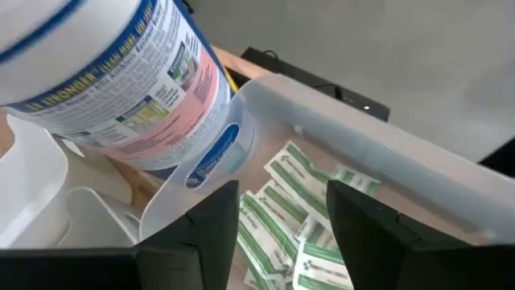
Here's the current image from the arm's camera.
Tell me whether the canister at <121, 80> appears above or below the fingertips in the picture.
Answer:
above
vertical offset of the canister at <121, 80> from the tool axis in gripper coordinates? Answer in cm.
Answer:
4.2 up
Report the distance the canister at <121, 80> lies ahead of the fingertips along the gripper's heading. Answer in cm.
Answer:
2.1
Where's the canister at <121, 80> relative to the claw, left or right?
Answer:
left
